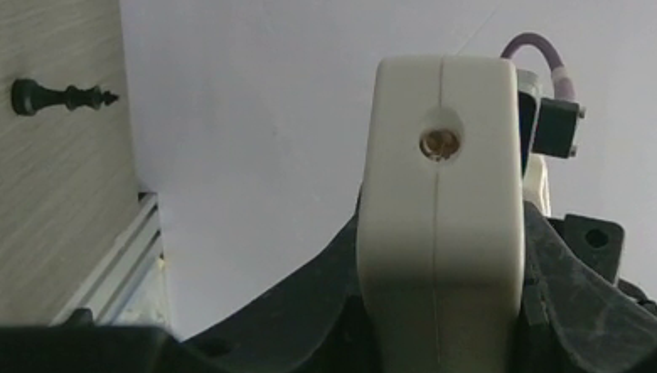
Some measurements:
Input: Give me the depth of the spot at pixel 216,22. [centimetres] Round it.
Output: 74 cm
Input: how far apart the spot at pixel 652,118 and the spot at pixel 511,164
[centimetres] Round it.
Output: 75 cm
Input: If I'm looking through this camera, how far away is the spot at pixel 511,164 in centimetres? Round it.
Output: 9 cm
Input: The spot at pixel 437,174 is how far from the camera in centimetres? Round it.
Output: 9 cm
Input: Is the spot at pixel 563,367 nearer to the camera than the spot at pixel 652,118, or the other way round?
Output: the spot at pixel 563,367
